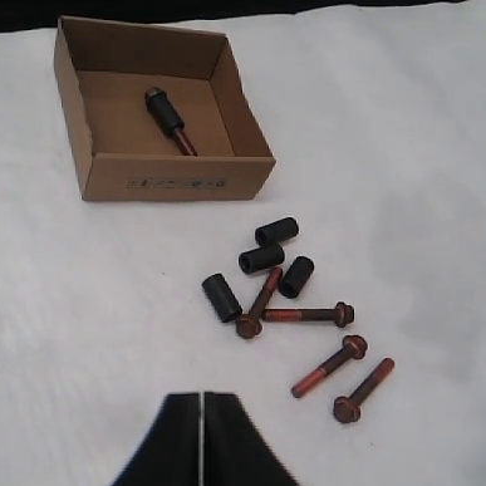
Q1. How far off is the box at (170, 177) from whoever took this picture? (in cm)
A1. The camera is 46.4 centimeters from the box at (170, 177).

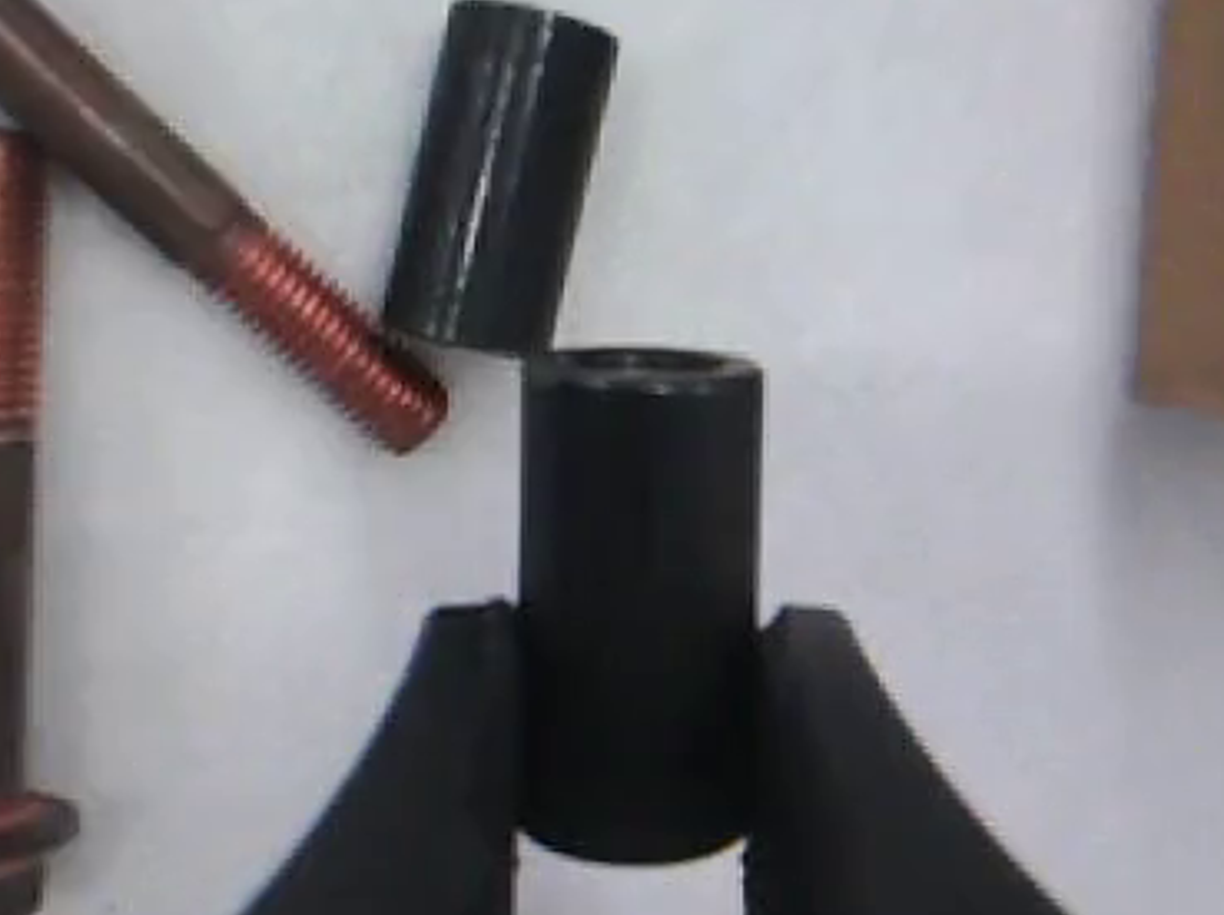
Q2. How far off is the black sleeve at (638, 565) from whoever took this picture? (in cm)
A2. The camera is 10.7 centimeters from the black sleeve at (638, 565).

